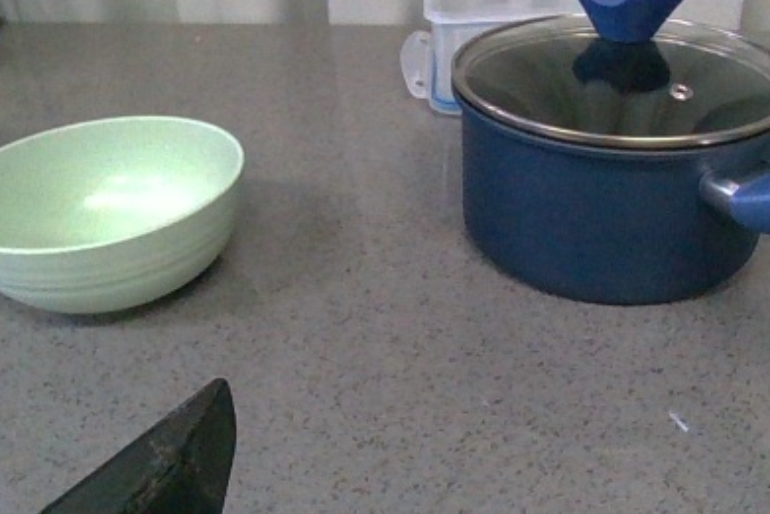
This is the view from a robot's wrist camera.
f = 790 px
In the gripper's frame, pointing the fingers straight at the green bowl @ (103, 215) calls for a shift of 8.1in to the left and 5.2in down.
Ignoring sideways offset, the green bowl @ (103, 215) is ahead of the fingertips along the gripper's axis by 11.1in.
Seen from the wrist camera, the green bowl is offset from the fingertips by 8.1in to the left.
